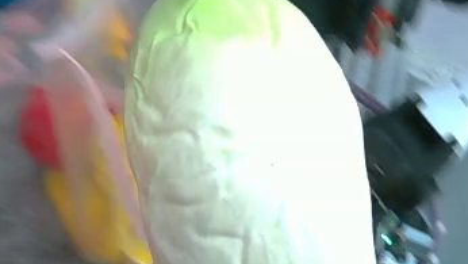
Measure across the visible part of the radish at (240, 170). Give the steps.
Actual size ≈ 4.7 cm
Endpoints: (138, 184), (362, 154)
Apparent size = √((362 − 138)² + (184 − 154)²) = 226 px
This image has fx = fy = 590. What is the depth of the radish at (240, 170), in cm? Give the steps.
Distance from the camera = focal length × actual size ÷ apparent size = 590 × 4.7 ÷ 226 = 12.3 cm
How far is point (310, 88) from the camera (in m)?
0.12
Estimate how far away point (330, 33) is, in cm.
26.2
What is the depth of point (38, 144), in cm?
47.9
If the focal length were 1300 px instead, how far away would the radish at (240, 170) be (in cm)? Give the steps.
Distance from the camera = focal length × actual size ÷ apparent size = 1300 × 4.7 ÷ 226 = 27.0 cm
